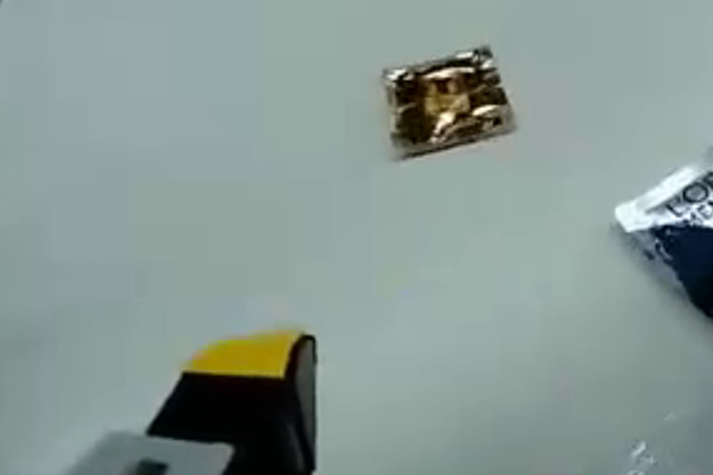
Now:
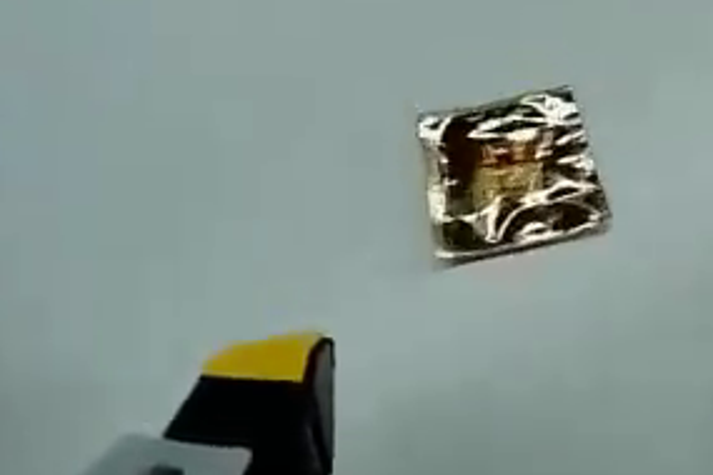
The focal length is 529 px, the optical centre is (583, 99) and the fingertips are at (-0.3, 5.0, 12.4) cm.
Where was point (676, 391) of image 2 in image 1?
[562, 230]
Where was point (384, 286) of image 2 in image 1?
[354, 177]
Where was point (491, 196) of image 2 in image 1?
[433, 114]
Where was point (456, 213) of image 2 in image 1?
[408, 127]
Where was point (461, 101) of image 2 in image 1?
[413, 60]
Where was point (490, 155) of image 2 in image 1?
[432, 90]
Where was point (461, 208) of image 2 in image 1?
[411, 124]
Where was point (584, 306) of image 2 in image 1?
[496, 177]
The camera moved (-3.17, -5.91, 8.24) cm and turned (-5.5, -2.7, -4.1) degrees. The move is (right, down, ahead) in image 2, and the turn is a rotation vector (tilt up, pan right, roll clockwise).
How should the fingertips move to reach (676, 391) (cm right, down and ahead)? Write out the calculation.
Match in image 1: (562, 230)
Lens distortion: too large to triangulate
Estimated depth ≈ 15.2 cm
Right of the camera ≈ 3.1 cm
Down from the camera ≈ 9.6 cm
Offset = (right, down, depth) - fingertips = (3.1, 9.6, 15.2) - (-0.3, 5.0, 12.4) = (3.4, 4.6, 2.8) cm
Would closing now pinch that exact spot? no
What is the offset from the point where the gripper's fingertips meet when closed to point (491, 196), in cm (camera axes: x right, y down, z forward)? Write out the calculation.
Match in image 1: (433, 114)
Lens distortion: small
With the camera's turn undone = (433, 114) rotated by (5.5, 2.7, 4.1) degrees = (460, 54)
Parallax in y = 54 - 196 = -142 px
Pixels from centre = 54 - 99 = -45 px
Depth = (focal length · move down - pixels from centre · move ahead) / parallax = (529 · (-5.91) - (-45) · 8.24) / (-142) = (-3126.39 - (-370.8)) / (-142) = -2755.59 / (-142) = 19.4 cm
Right of the camera = (x - centre x) · depth / focal length = (491 - 583) · 19.4 / 529 = -3.4 cm
Down from the camera = (y - centre y) · depth / focal length = (196 - 99) · 19.4 / 529 = 3.6 cm
Offset = (right, down, depth) - fingertips = (-3.4, 3.6, 19.4) - (-0.3, 5.0, 12.4) = (-3.1, -1.4, 7.0) cm
Would closing now pinch that exact spot? no
